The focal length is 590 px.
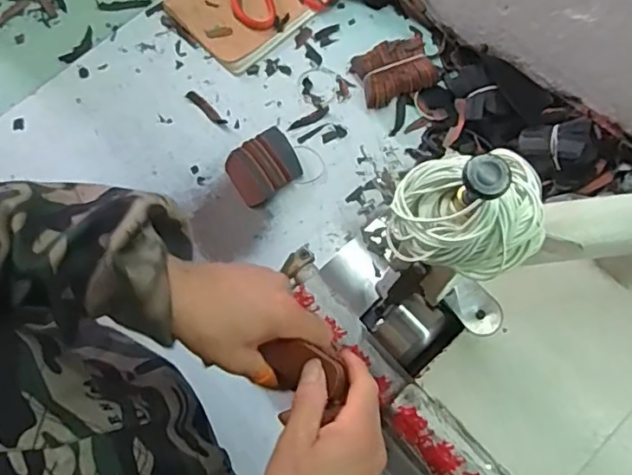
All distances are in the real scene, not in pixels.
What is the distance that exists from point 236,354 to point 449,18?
0.515 m

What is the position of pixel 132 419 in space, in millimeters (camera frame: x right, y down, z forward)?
(-119, 118, 383)

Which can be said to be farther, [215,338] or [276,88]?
[276,88]

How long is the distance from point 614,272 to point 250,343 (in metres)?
0.310

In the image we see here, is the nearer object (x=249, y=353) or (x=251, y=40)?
(x=249, y=353)

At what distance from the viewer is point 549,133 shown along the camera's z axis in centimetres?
63.3

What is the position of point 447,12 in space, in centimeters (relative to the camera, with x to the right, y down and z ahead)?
(15.7, -27.0, 70.9)

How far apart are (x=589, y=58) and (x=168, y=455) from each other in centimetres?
54.1

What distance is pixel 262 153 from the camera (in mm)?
677

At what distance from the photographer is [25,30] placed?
29.72 inches

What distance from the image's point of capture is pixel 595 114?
2.070 feet

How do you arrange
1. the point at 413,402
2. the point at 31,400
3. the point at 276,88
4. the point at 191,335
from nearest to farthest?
the point at 31,400 → the point at 191,335 → the point at 413,402 → the point at 276,88

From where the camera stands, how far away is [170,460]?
0.397 metres

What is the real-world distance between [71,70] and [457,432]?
1.989ft

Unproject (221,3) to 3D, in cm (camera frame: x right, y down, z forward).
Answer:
(-11.8, -29.2, 73.8)

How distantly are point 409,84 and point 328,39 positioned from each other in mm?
123

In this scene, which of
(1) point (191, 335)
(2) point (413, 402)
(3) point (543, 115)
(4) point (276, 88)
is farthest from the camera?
(4) point (276, 88)

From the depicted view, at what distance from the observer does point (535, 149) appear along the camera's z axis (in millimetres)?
628

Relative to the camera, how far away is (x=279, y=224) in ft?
2.187

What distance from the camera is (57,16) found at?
757mm

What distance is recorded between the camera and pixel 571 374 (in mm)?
470

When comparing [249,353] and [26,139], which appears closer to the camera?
[249,353]

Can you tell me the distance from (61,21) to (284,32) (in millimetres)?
286
